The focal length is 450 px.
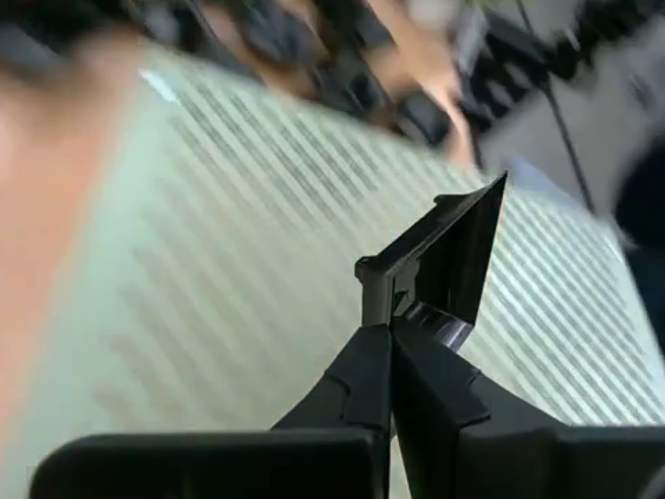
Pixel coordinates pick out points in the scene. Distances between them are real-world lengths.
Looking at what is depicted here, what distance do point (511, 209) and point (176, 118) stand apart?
0.198 meters

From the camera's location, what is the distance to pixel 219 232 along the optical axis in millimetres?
177

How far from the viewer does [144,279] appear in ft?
0.505

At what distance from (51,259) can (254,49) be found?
28.3cm

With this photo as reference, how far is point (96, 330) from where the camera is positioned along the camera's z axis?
0.139 meters

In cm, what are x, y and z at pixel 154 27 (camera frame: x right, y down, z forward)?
(-15.9, -19.9, 40.2)

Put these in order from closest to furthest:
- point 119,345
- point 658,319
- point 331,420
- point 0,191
point 331,420 → point 119,345 → point 0,191 → point 658,319

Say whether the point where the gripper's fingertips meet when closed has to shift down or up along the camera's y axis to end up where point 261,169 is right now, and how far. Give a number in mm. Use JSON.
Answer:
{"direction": "up", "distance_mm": 56}

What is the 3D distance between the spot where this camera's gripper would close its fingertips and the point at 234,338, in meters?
0.068

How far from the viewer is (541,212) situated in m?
0.289

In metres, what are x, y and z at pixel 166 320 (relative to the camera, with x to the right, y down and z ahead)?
(-0.055, 0.024, 0.150)

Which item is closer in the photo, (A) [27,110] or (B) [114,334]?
(B) [114,334]

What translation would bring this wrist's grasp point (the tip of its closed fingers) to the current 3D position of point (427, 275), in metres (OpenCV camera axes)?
(0.017, -0.012, 0.027)

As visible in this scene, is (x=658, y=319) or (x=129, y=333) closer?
(x=129, y=333)

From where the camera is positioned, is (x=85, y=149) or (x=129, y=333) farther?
(x=85, y=149)

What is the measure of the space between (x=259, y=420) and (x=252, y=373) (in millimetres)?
16

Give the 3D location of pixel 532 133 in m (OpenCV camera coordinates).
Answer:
(1.213, -0.701, 2.692)

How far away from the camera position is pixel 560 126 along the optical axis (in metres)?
2.915

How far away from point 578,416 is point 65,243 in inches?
12.17

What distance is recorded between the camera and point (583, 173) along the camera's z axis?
9.182ft

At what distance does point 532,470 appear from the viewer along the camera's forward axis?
0.039m

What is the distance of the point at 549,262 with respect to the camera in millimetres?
268

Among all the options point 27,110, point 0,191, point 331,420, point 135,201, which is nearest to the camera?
point 331,420

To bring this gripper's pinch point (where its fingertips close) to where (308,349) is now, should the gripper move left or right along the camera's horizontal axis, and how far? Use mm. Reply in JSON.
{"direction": "left", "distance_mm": 21}

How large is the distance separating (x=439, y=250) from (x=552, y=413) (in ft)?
0.421

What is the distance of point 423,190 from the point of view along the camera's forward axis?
247 millimetres
